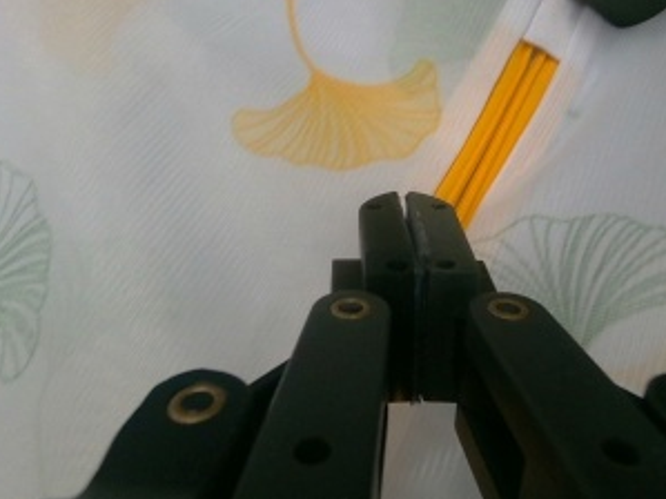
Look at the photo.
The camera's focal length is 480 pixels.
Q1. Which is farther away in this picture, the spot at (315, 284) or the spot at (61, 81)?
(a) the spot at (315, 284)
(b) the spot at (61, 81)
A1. (b)

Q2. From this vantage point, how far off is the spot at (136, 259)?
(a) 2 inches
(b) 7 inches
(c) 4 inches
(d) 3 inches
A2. (c)

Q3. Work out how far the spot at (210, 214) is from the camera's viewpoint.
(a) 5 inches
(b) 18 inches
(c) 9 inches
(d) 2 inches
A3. (a)

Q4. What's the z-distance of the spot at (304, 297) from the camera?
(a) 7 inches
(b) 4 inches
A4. (b)

